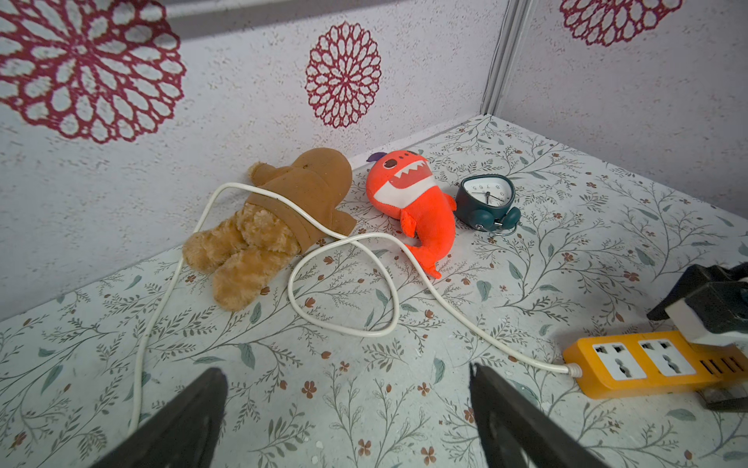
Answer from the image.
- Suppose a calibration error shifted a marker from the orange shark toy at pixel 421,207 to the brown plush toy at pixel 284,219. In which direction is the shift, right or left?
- Left.
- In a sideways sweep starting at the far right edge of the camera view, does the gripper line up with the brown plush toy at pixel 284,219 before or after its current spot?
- After.
